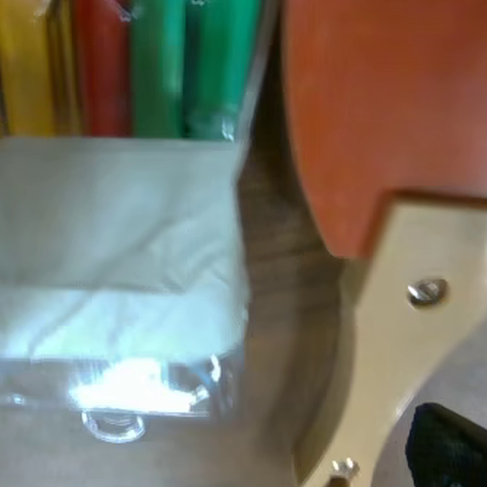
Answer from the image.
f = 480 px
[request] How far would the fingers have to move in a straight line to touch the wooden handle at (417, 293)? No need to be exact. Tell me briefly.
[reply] Roughly 7 cm.
